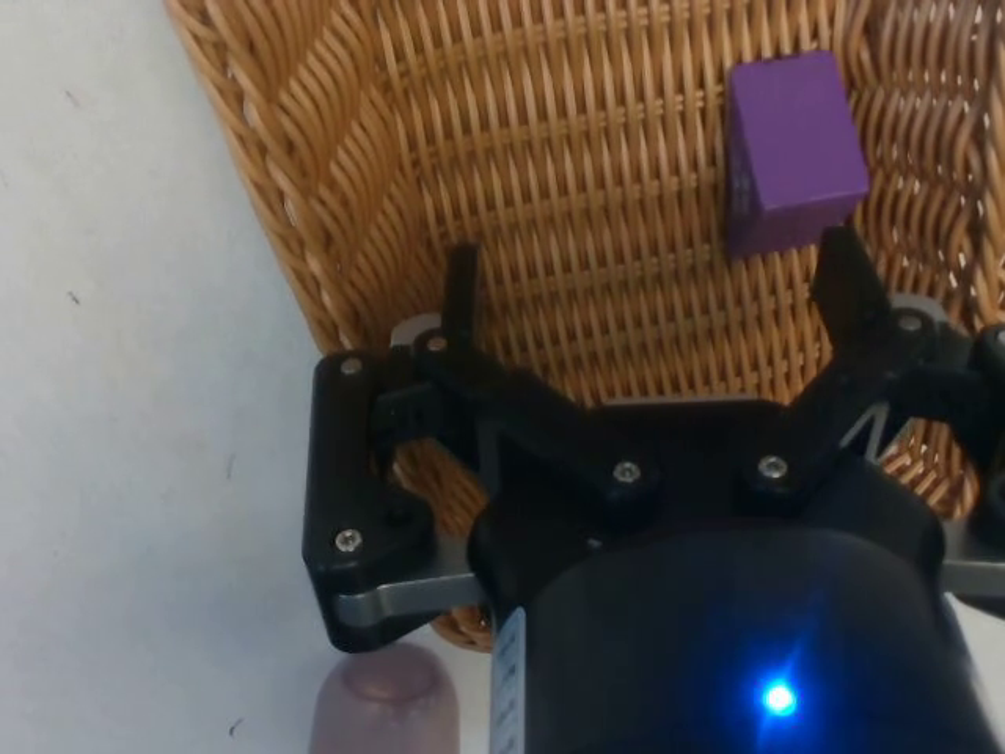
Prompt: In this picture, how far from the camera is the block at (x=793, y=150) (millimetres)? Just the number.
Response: 271

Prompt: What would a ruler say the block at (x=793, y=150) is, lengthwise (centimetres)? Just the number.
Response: 6

